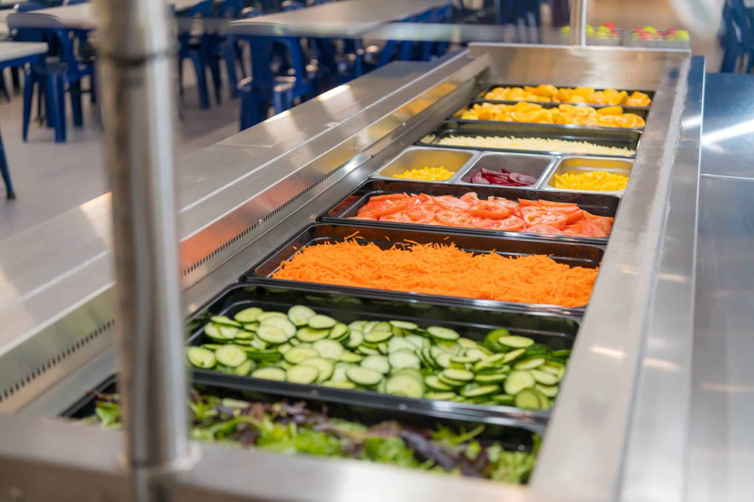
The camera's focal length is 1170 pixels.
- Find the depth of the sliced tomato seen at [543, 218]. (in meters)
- 1.881 m
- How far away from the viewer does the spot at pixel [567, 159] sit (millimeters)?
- 2300 mm
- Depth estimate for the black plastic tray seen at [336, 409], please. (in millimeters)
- 1293 mm
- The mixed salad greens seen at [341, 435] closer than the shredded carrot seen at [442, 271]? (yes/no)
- Yes
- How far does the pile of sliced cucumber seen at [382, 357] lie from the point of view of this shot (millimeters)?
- 1403 mm
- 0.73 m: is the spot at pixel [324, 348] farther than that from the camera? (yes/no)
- Yes
